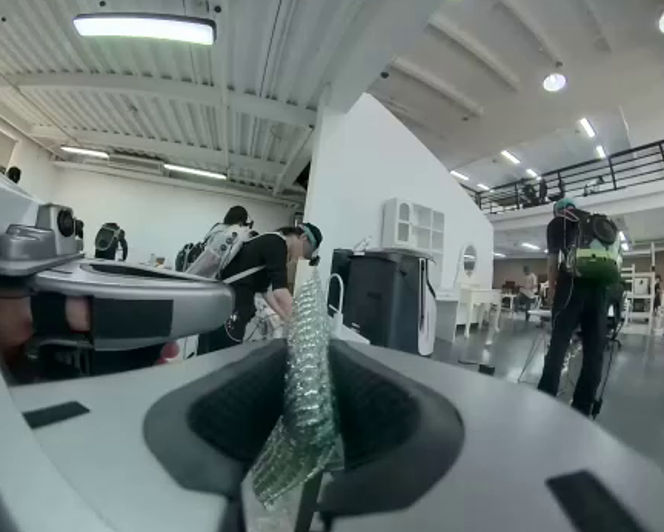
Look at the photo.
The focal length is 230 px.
<question>is the point at x=282, y=166 nearer to camera compared to the point at x=334, y=65</question>
<answer>no</answer>
<question>If I'm looking through this camera, how far away is the point at x=438, y=251?</question>
<answer>335 cm</answer>
<question>is the point at x=335, y=157 more distant from the lens than the point at x=245, y=117</question>
<answer>no</answer>
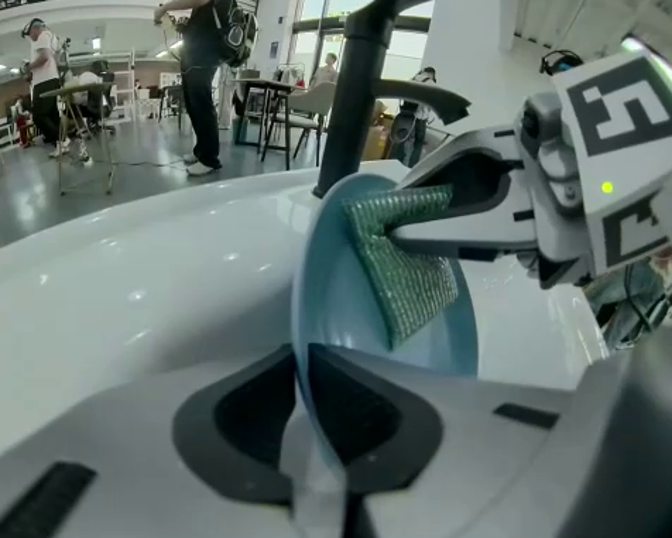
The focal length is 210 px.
<question>is the point at x=482, y=143 nearer to camera compared to the point at x=244, y=102</question>
<answer>yes</answer>
<question>If I'm looking through this camera, how far away is the point at x=346, y=136?</question>
<answer>17 cm</answer>
<question>is the point at x=404, y=228 more distant from the lens than the point at x=283, y=50</question>
<answer>no</answer>
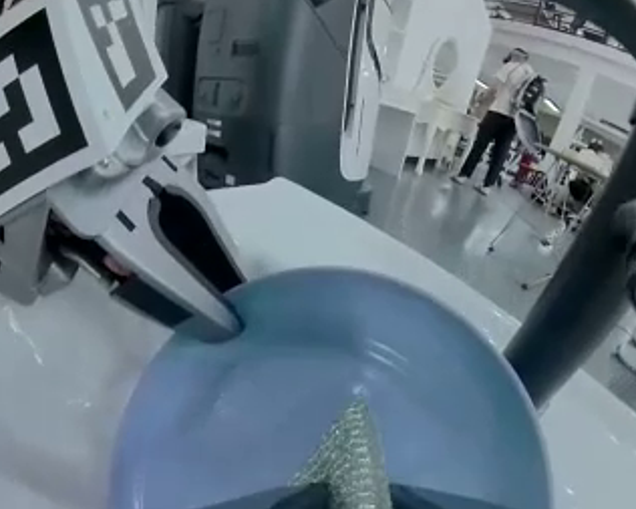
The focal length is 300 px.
<question>is the point at x=467, y=214 nearer to camera compared to the point at x=598, y=228</question>
<answer>no</answer>
<question>If I'm looking through this camera, how far away is the point at x=306, y=161?</question>
<answer>119 cm</answer>
<question>is the point at x=457, y=262 more distant from the lens than the point at x=347, y=89</question>
<answer>yes</answer>
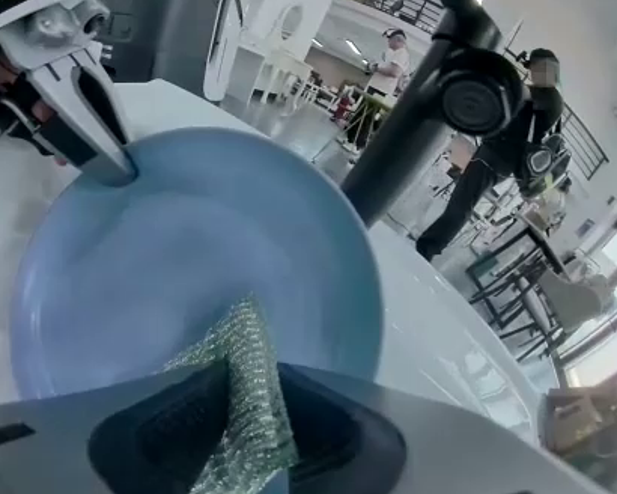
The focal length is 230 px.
<question>is the point at x=229, y=65 nearer to camera compared to the point at x=115, y=68</question>
<answer>no</answer>
<question>If I'm looking through this camera, how far away is the point at x=303, y=41?</question>
<answer>303 cm</answer>
<question>is the point at x=68, y=112 more distant from the lens than the point at x=101, y=106</question>
<answer>no</answer>
